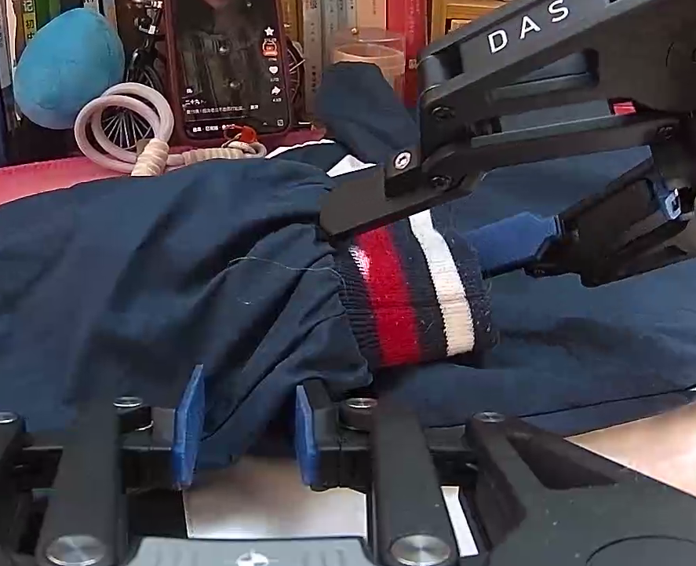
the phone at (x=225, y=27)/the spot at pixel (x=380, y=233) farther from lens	The phone at (x=225, y=27).
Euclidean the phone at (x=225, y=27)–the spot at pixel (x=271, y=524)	30.4 centimeters.
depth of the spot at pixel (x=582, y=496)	7.2 centimeters.
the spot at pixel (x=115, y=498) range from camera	7.0 centimeters.
